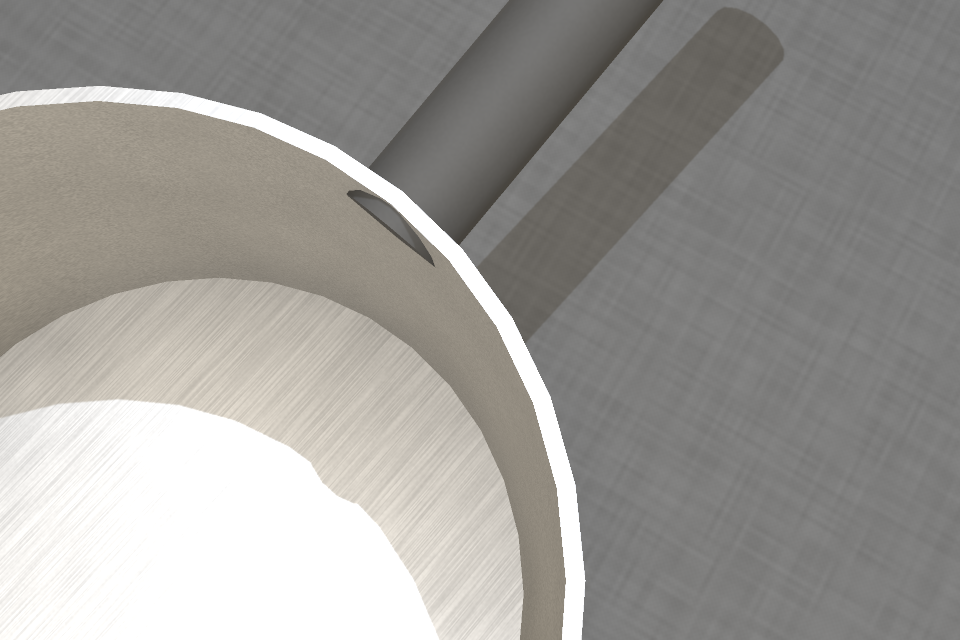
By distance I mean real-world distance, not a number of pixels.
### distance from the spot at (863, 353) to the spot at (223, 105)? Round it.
The spot at (223, 105) lies at a distance from the spot at (863, 353) of about 7 inches.

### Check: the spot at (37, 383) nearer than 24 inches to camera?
Yes

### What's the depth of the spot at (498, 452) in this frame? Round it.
The estimated depth of the spot at (498, 452) from the camera is 10 inches.

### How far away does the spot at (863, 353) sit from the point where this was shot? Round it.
The depth of the spot at (863, 353) is 11 inches.

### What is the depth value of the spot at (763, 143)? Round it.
The distance from the camera to the spot at (763, 143) is 11 inches.

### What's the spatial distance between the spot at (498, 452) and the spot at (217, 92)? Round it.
The spot at (217, 92) lies at a distance from the spot at (498, 452) of about 5 inches.

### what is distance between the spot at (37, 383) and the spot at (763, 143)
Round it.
distance from the spot at (37, 383) to the spot at (763, 143) is roughly 8 inches

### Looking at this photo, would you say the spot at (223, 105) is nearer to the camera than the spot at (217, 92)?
Yes

